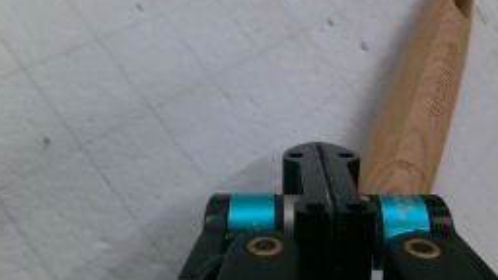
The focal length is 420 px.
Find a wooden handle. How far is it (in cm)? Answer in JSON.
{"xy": [409, 133], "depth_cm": 10.9}
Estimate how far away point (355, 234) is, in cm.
7.6
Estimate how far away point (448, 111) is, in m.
0.136
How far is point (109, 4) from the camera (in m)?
0.116
